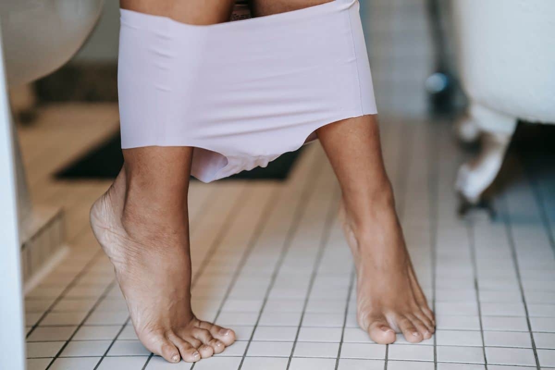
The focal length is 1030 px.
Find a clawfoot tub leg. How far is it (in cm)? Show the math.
Position in the image: (488, 152)
Edges: (469, 202), (498, 112)
Size in the image = sqrt((498 - 469)^2 + (202 - 112)^2) = 95 px
Physical size: about 16.5 cm
Depth = focal length * physical size / size in the image = 1030 * 16.5 / 95 = 178.9 cm
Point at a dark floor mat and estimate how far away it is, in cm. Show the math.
Position in the image: (113, 162)
Edges: (56, 172), (291, 167)
Size in the image = sqrt((291 - 56)^2 + (172 - 167)^2) = 235 px
Physical size: about 51.9 cm
Depth = focal length * physical size / size in the image = 1030 * 51.9 / 235 = 227.5 cm
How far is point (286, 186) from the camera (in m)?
2.124
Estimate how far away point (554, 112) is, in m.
1.544
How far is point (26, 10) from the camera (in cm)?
144.8
